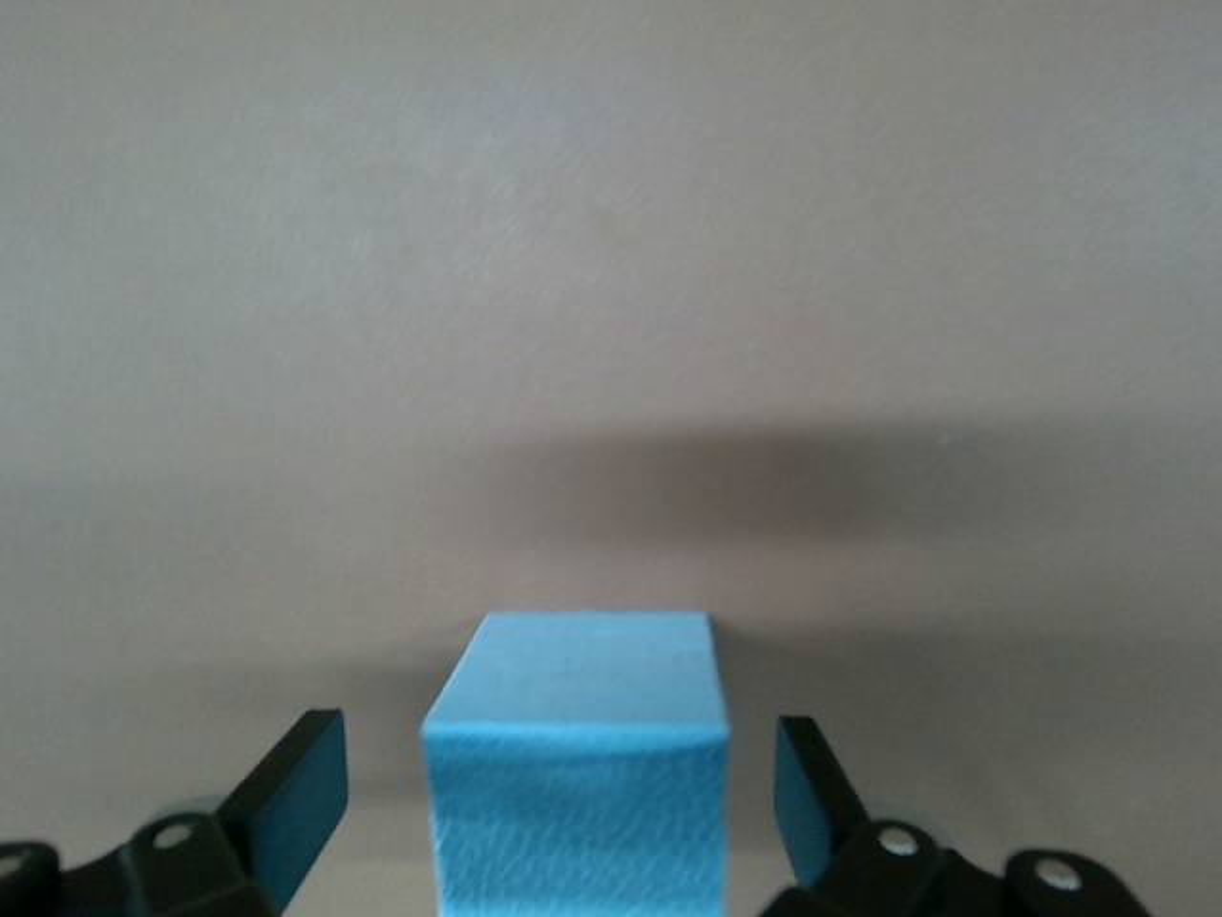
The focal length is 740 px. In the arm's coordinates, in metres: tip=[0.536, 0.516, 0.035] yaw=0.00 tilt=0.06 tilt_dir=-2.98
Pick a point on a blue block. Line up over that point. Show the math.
Blue block: at (575, 730)
Going straight down, the gripper lands at: (567, 730)
Error right in the picture ≈ 0.005 m
Error up in the picture ≈ 0.012 m
Picture right, in the arm's axes = (cos(yaw), sin(yaw)) = (cos(0.00), sin(0.00)) = (1.000, 0.000)
Picture up, in the arm's axes = (-sin(yaw), cos(yaw)) = (0.000, 1.000)
Move = error right × picture right + error up × picture up = 0.005 × (1.000, 0.000) + 0.012 × (0.000, 1.000) = (0.005, 0.012) m
Goal = tip + move = (0.536, 0.516) + (0.005, 0.012) = (0.541, 0.528) m
Length of the move = √(0.005² + 0.012²) = 0.013 m
Lined up to begin with (within 0.02 m)? 0.013 < 0.02, so yes
